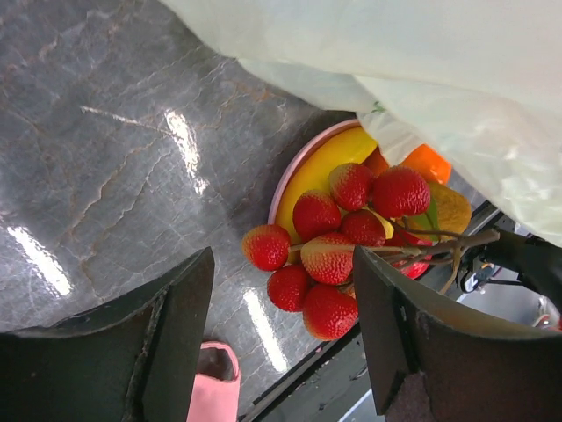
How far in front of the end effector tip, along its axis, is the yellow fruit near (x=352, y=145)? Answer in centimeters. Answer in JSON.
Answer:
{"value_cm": 16.5}
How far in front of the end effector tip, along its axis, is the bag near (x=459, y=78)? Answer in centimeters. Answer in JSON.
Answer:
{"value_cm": 2.9}
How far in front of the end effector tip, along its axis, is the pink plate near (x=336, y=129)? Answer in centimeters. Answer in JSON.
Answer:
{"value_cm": 17.3}
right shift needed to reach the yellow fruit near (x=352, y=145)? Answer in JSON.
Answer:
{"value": true}
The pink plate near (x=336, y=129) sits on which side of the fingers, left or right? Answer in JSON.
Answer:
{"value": "right"}
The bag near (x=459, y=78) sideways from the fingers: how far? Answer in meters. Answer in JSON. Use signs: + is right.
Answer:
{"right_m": 0.061}
